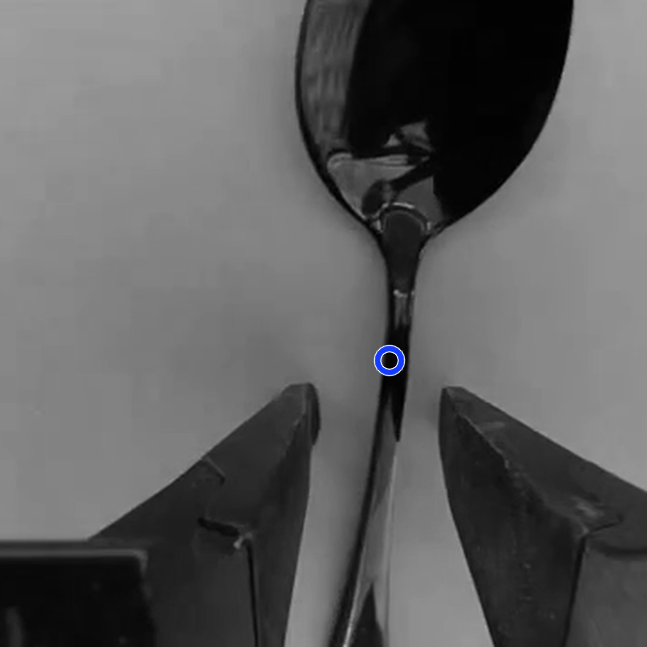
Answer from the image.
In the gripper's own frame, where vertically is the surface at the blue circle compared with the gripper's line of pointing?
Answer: 0.013 m up
